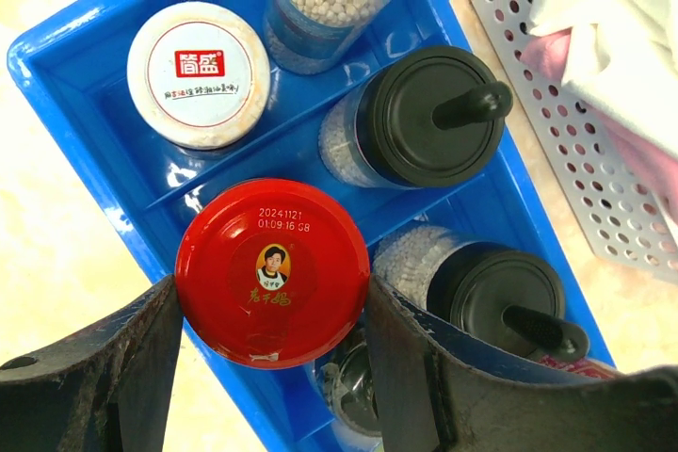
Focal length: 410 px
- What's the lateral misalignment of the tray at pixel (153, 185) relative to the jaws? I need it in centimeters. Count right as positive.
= -8.4
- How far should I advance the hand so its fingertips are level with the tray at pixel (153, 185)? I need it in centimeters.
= 11.4
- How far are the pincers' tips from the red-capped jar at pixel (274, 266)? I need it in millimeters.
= 17
